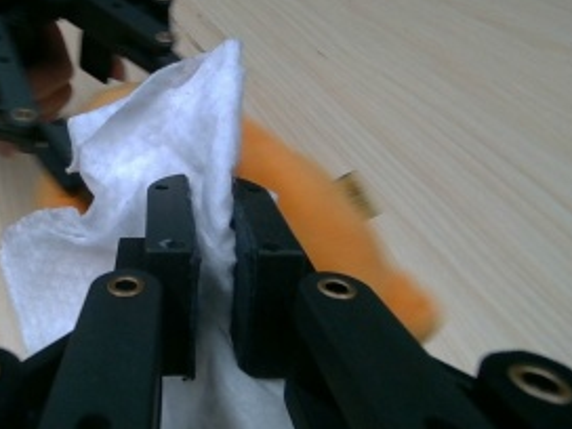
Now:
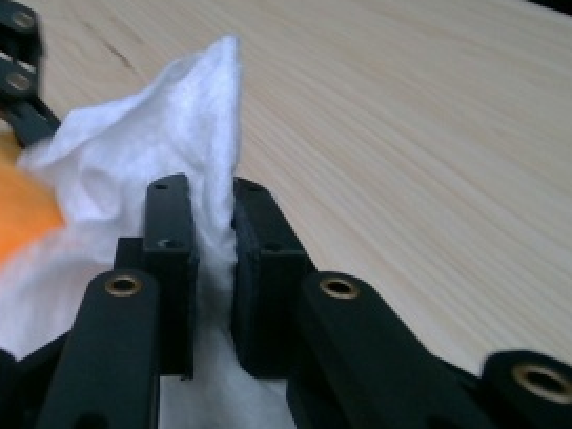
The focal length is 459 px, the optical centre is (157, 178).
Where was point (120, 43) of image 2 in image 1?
[205, 40]
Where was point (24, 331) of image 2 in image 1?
hidden
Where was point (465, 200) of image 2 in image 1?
[559, 227]
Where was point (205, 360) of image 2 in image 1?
moved
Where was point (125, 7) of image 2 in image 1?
[211, 3]
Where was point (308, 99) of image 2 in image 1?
[393, 109]
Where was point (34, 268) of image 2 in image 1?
hidden
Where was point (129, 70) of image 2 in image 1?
hidden
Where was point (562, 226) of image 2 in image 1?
out of view
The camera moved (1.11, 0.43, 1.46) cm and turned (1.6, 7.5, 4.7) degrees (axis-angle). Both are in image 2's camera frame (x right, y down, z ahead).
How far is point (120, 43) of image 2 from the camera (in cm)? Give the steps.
In image 1: (205, 40)
Lens distortion: small
Corrected for the turn = (205, 40) rotated by (-1.6, -7.5, -4.7) degrees = (134, 53)
Disparity in x = 134 - 120 = 14 px
Pixels from centre = 134 - 157 = -23 px
Depth = (focal length · move right - pixels from centre · move ahead) / disparity = (459 · 1.11 - (-23) · 1.46) / 14 = (509.49 - (-33.58)) / 14 = 543.07 / 14 = 38.8 cm
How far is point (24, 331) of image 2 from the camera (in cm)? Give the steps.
In image 1: hidden, so can't triangulate
Depth by eye ≈ 8.9 cm
